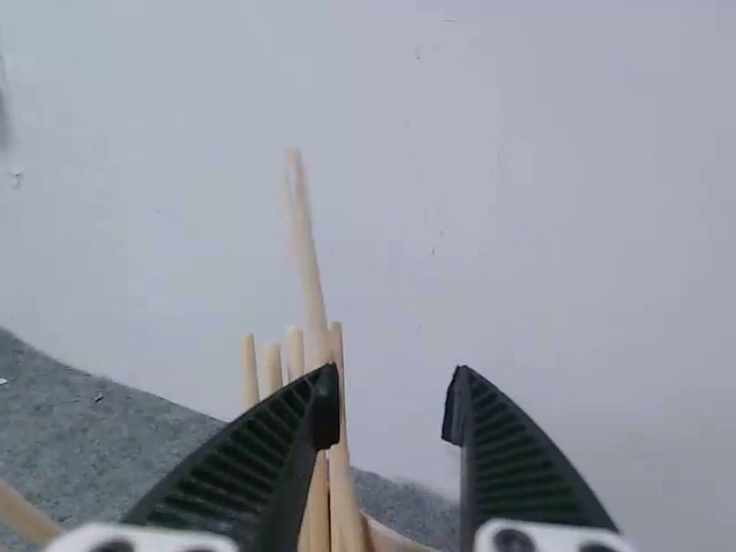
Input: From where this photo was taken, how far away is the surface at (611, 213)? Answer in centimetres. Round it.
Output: 26
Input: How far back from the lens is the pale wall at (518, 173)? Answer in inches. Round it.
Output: 11
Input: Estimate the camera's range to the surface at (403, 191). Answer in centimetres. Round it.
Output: 30
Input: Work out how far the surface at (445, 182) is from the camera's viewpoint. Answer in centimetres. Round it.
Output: 29
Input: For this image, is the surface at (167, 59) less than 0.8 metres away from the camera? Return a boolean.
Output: True
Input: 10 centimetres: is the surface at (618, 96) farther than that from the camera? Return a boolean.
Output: True
